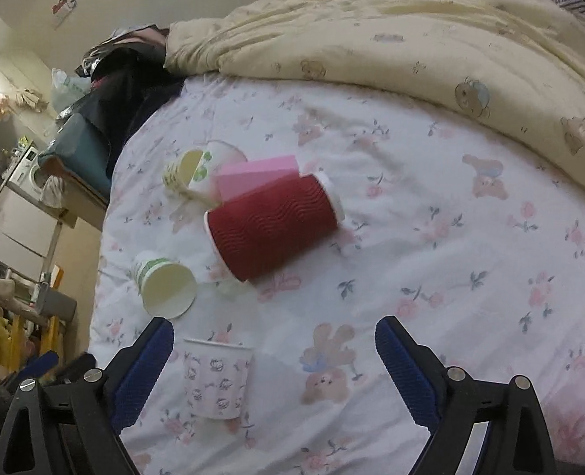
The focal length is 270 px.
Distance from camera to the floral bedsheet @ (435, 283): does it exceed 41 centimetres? no
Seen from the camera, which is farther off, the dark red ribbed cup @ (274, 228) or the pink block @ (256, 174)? the pink block
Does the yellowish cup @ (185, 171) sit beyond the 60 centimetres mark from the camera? no
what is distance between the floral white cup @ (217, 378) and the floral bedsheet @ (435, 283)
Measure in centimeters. 21.2 centimetres
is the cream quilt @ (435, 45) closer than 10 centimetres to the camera no
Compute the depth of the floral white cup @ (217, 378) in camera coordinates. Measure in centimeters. 19.8 centimetres
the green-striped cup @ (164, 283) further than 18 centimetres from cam yes
